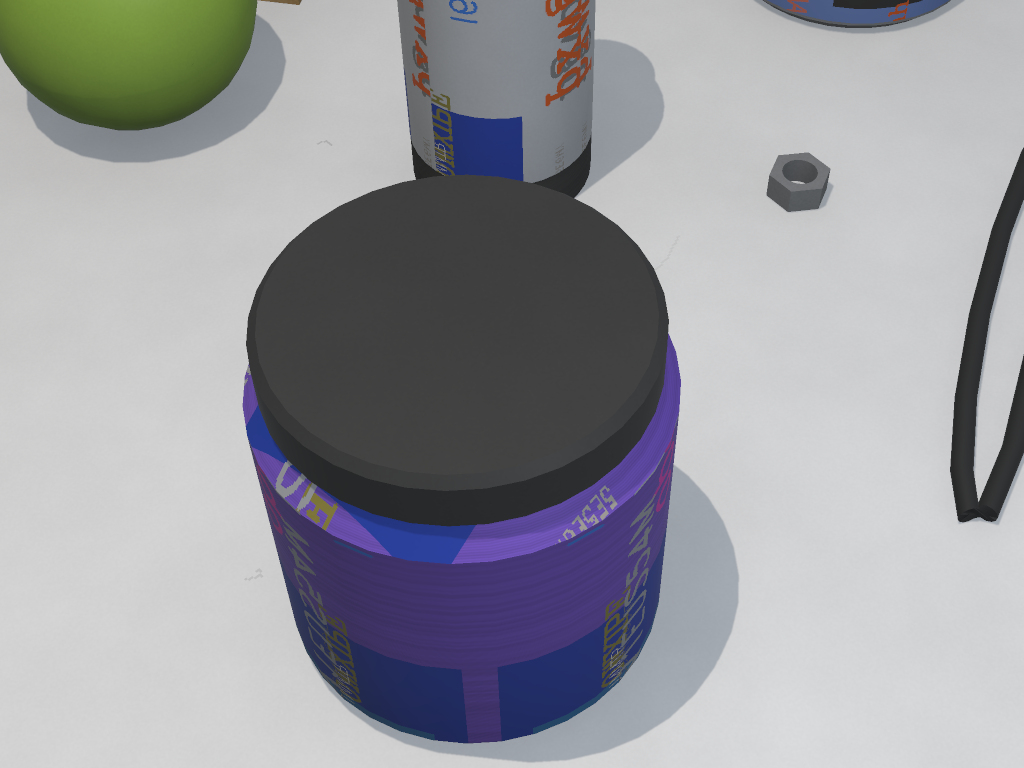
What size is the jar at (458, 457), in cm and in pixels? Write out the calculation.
Real size ~ 12.3 cm
Edges: (443, 740), (473, 175)
Size in pixels = sqrt((473 - 443)**2 + (740 - 175)**2) = 566 px
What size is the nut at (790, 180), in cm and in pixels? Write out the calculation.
Real size ~ 1.7 cm
Edges: (769, 176), (826, 187)
Size in pixels = sqrt((826 - 769)**2 + (187 - 176)**2) = 58 px
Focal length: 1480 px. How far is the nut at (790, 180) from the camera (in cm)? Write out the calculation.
Depth = focal length * real size / size in pixels = 1480 * 1.7 / 58 = 43.4 cm
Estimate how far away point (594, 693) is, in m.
0.328
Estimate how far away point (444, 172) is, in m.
0.430
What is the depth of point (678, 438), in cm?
38.7
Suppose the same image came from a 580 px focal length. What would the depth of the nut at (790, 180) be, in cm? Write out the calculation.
Depth = focal length * real size / size in pixels = 580 * 1.7 / 58 = 17.0 cm
